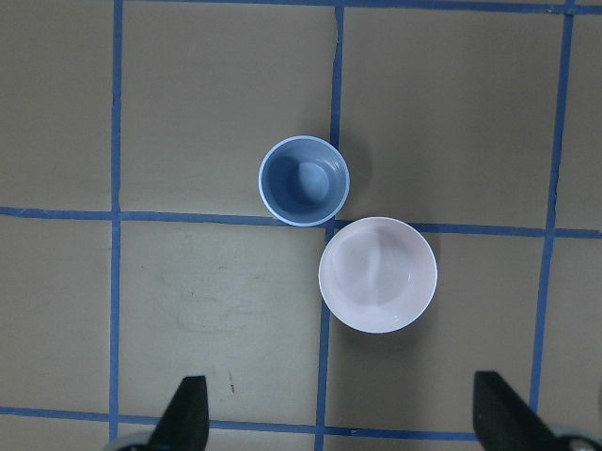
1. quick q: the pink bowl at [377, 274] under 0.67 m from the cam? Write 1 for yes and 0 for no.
1
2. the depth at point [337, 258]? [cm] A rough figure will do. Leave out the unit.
48
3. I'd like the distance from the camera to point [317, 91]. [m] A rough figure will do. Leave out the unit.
0.47
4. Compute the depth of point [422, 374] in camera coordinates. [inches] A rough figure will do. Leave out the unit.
19
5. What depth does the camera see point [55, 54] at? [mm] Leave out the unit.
477
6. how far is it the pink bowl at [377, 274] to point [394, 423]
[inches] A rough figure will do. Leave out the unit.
7
